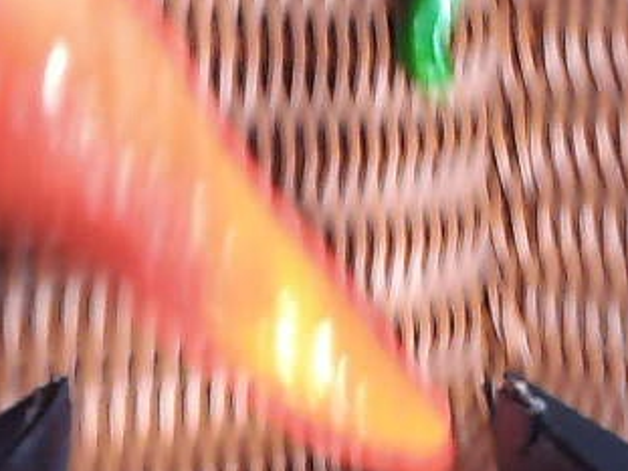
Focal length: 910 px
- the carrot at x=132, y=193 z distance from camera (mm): 131
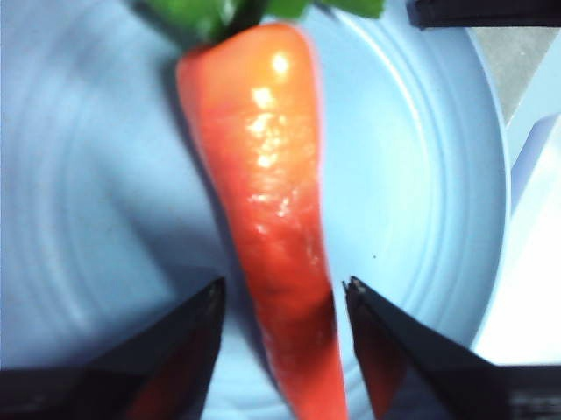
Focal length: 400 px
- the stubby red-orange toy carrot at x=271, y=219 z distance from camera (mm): 124
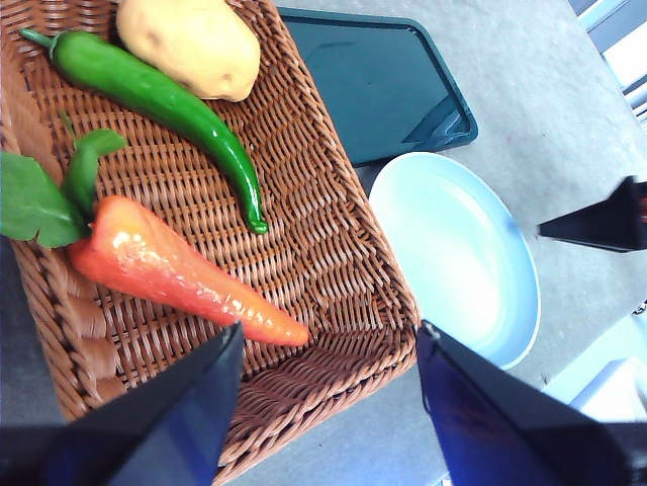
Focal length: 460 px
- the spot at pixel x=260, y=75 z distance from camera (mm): 337
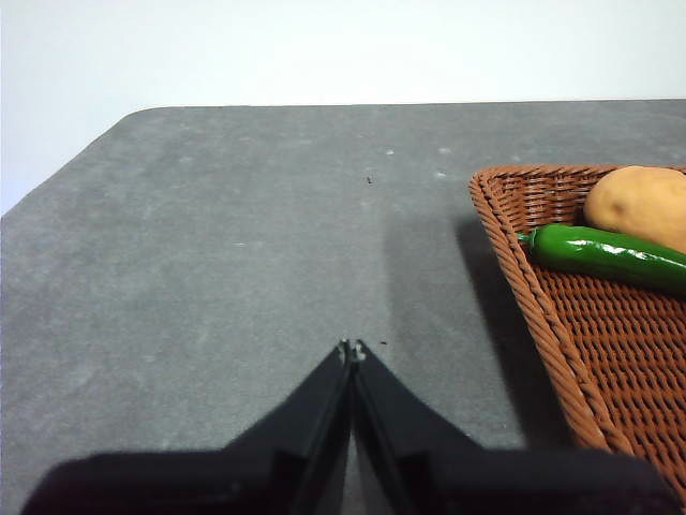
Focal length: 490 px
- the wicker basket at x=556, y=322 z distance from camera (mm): 237
